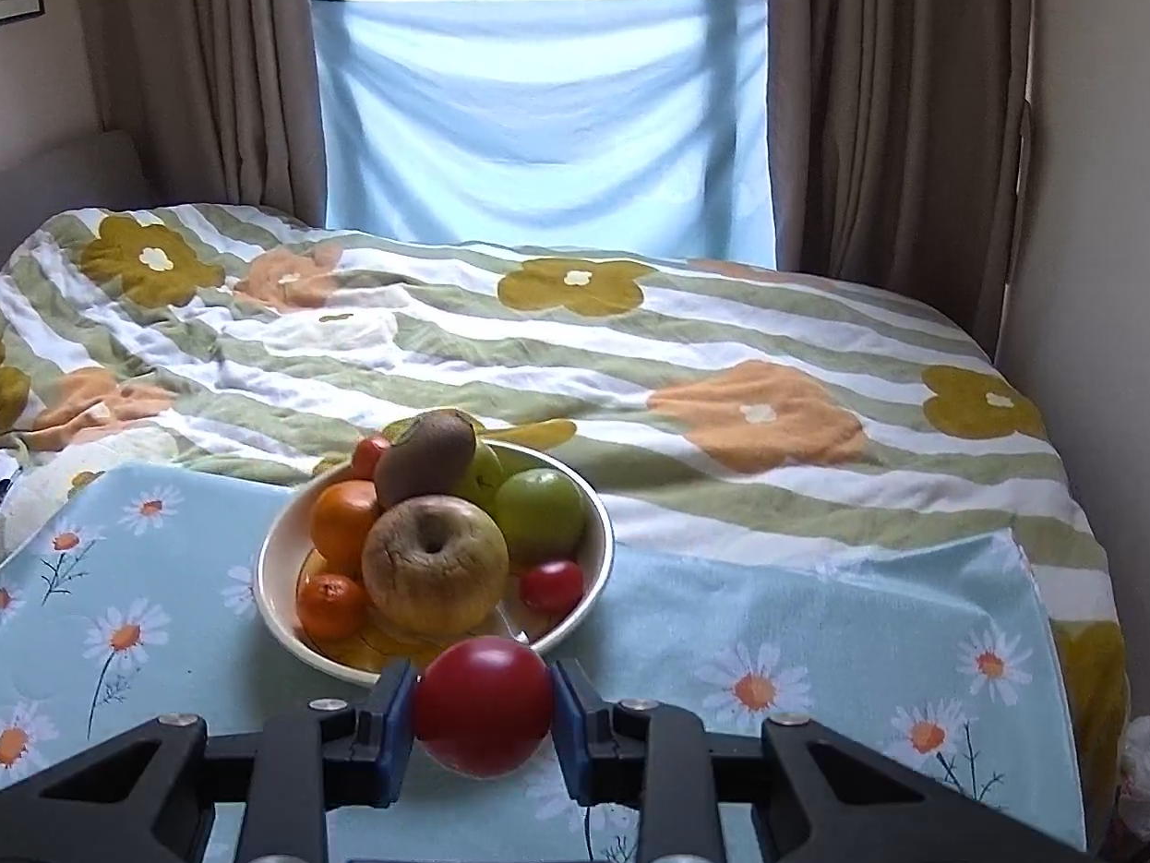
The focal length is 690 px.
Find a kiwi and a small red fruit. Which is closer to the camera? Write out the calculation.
Kiwi: at (426, 457), depth ~ 35.9 cm
Small red fruit: at (485, 706), depth ~ 12.4 cm
Comparison: 12.4 < 35.9
Closer to the camera: small red fruit
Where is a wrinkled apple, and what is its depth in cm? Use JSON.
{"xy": [434, 568], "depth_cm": 32.1}
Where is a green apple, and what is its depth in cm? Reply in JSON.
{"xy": [542, 508], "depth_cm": 37.2}
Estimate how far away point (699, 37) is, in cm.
117.4
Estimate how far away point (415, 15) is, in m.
1.308
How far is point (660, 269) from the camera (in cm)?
116.8
